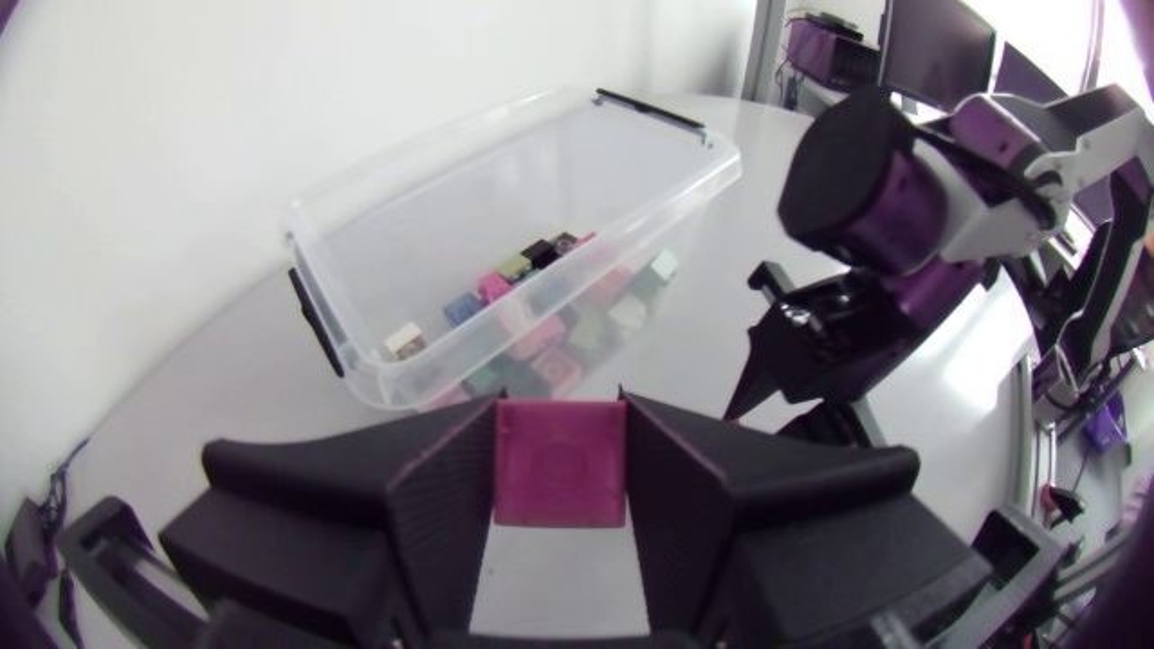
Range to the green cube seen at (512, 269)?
~38.7 cm
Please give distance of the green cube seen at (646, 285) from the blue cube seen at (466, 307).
~16.5 cm
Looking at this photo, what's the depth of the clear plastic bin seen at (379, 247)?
~29.3 cm
